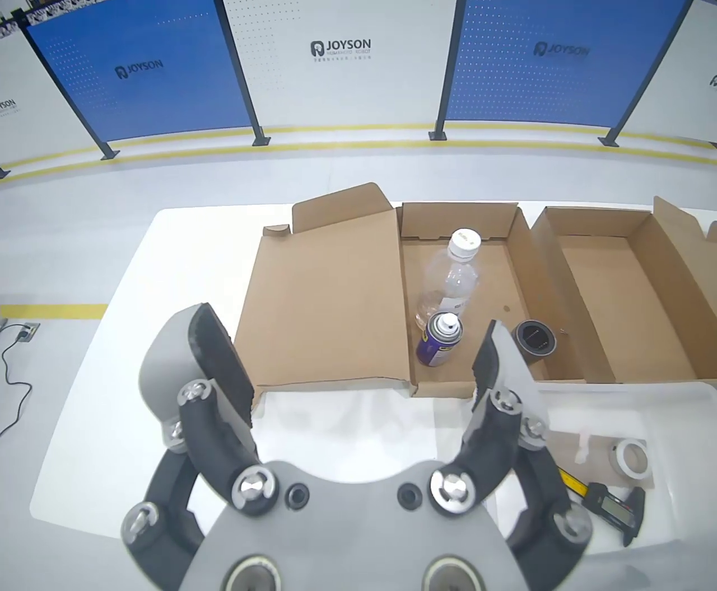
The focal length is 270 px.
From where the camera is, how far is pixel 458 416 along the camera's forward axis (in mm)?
363

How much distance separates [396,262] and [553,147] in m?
2.571

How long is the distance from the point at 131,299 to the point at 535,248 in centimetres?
71.5

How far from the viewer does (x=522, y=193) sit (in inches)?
70.01

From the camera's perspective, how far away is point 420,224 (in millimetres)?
490

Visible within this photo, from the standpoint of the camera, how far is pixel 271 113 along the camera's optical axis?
6.930 ft

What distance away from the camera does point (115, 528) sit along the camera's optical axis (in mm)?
307

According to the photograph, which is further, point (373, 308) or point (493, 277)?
point (493, 277)

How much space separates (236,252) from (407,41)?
2102 mm

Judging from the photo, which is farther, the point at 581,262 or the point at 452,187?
the point at 452,187

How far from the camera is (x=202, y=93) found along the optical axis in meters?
1.955

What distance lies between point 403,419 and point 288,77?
8.028 ft

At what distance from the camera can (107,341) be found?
444 millimetres

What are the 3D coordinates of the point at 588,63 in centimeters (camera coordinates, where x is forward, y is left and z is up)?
(165.0, -163.9, 171.0)

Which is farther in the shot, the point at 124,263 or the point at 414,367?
the point at 124,263

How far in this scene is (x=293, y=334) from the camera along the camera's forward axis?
410mm

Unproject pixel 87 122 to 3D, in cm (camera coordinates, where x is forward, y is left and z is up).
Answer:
(210.8, 232.5, 161.1)

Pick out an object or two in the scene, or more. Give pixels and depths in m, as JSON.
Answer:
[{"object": "bin", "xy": [616, 403], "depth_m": 0.355}, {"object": "caliper", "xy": [608, 498], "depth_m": 0.287}, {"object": "cylinder", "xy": [535, 338], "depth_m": 0.349}]
